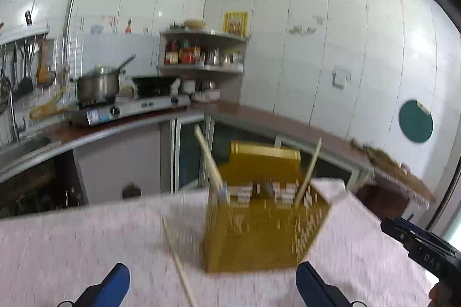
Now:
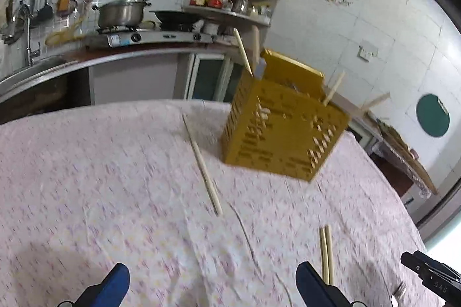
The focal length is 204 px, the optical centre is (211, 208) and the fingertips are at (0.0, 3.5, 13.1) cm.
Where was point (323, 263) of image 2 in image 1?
out of view
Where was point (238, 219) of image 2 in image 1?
out of view
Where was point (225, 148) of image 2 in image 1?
[206, 256]
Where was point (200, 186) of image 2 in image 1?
out of view
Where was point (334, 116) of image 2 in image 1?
[313, 208]
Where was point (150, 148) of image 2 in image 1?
[135, 269]
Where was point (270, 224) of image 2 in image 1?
out of view
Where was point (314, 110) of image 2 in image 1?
[289, 213]
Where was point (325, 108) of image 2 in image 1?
[301, 207]
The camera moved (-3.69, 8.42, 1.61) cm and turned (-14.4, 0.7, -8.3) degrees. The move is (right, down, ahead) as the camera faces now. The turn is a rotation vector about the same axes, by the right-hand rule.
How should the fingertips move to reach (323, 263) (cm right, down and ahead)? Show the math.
Same point in image 1: out of view, so can't triangulate
Depth ≈ 21.3 cm
Right of the camera ≈ 13.6 cm
Down from the camera ≈ 6.7 cm
Offset = (right, down, depth) - fingertips = (13.6, 6.7, 21.3) - (0.0, 3.5, 13.1) = (13.6, 3.2, 8.2) cm
Would closing now pinch that exact spot? no
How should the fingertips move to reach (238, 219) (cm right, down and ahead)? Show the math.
Same point in image 1: out of view, so can't triangulate
Depth ≈ 22.6 cm
Right of the camera = (x - centre x) · depth / focal length = (238 - 211) · 22.6 / 204 = 3.0 cm
Down from the camera = (y - centre y) · depth / focal length = (219 - 208) · 22.6 / 204 = 1.2 cm
Offset = (right, down, depth) - fingertips = (3.0, 1.2, 22.6) - (0.0, 3.5, 13.1) = (3.0, -2.3, 9.5) cm
Would closing now pinch that exact spot? no
